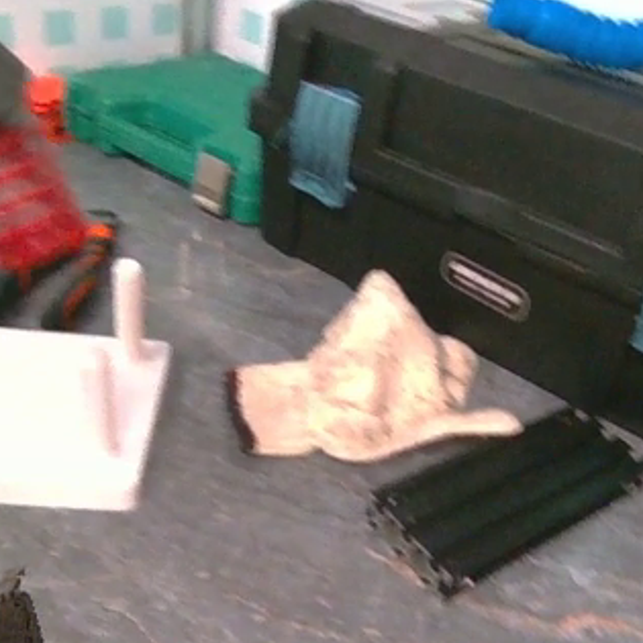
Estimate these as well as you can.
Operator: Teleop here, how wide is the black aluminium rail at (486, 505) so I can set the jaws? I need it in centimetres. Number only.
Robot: 5.8
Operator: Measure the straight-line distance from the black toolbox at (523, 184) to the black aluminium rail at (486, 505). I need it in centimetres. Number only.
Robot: 17.9
